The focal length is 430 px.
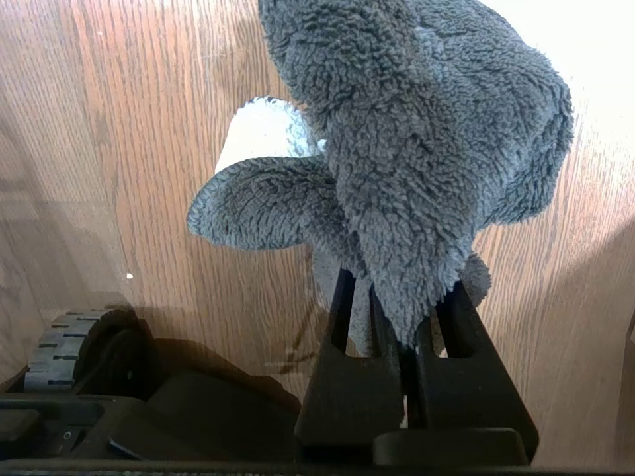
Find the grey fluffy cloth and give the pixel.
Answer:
(409, 146)

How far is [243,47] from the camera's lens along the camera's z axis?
408 millimetres

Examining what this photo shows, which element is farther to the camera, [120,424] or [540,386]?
[540,386]

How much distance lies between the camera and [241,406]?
1.666 ft

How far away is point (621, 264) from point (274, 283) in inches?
15.94

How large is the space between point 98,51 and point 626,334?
2.209 feet

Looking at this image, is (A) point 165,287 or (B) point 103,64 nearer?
(B) point 103,64

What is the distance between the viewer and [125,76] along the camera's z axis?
0.431m

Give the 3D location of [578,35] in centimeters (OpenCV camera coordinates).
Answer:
(24.1, -18.8, 37.0)

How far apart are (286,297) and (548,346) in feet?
1.099

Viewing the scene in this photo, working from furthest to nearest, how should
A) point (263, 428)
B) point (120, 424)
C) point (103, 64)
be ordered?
point (263, 428) → point (103, 64) → point (120, 424)

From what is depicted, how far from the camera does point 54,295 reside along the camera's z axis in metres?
0.550

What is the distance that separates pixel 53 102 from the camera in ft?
1.480

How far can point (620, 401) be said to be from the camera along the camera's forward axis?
0.541 meters

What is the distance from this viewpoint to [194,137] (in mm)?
448

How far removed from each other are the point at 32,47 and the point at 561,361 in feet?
2.255

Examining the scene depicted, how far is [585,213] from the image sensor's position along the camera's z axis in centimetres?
43.6

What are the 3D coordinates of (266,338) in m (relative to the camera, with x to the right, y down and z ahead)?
(-0.065, 0.126, 0.542)
